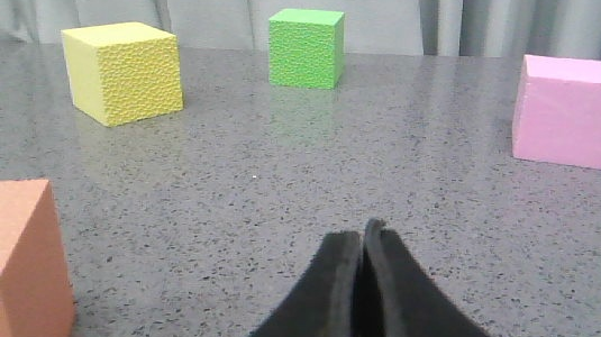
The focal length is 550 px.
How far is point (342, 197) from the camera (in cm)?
31.9
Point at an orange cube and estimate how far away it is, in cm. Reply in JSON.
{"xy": [36, 292], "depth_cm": 17.7}
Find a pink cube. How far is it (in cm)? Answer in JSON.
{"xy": [570, 107], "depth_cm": 35.9}
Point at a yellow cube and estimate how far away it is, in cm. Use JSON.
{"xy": [124, 65], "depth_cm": 39.4}
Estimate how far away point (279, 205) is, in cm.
30.9
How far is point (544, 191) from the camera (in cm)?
33.7
